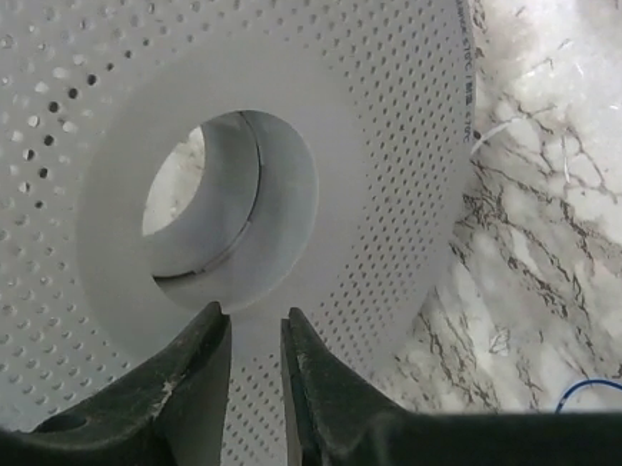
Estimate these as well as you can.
The spot at (36, 7): more than 20 cm from the lens or not?
1. Yes
2. No
2
how far away is the spot at (574, 330) from the camera in this shot
1. 12.5 cm
2. 38.0 cm
3. 21.8 cm
4. 66.2 cm
3
How far into the scene is the spot at (428, 67), counting from the camera?
1. 18.1 cm
2. 8.4 cm
1
Measured from the camera, is the spot at (13, 255) farther than the spot at (365, 289)?
1. Yes
2. No
2
How far is the spot at (574, 330) from the spot at (36, 7)?
1. 10.7 cm
2. 20.6 cm
2
the depth at the spot at (93, 76)?
1. 7.9 cm
2. 11.7 cm
2
